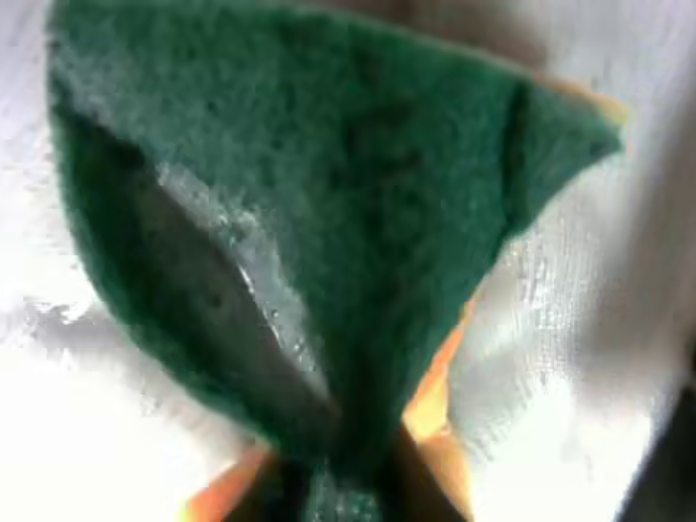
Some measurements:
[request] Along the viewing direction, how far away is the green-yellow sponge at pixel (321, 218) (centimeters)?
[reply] About 8 centimeters from the camera.
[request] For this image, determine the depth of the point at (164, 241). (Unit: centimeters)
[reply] It's about 9 centimeters away.
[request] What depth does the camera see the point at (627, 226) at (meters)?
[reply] About 0.09 meters from the camera.
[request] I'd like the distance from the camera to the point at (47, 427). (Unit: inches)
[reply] That's 4 inches.
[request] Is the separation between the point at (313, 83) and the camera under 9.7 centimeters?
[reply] Yes
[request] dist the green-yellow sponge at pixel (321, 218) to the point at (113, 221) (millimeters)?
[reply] I'd say 38 millimeters.
